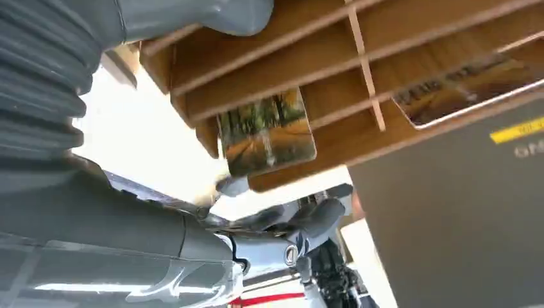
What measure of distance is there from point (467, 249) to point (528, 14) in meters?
0.176

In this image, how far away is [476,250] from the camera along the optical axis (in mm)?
225

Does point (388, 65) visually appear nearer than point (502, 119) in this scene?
Yes

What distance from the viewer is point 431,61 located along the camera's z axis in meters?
0.146

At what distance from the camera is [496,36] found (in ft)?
0.457

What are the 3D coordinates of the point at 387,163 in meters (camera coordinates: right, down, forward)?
(0.127, 0.009, 0.306)

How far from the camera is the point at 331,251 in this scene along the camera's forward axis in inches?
79.56

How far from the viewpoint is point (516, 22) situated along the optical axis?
140 millimetres

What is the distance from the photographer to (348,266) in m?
2.230

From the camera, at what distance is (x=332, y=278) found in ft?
6.038

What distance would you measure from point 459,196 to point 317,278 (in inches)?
69.23

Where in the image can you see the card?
(266, 131)

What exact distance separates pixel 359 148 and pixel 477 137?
19.2 cm

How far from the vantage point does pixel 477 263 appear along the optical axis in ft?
0.722

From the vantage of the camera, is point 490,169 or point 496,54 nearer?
point 496,54

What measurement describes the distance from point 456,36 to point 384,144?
0.223ft

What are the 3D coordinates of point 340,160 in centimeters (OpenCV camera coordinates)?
(4.2, 0.3, 17.1)
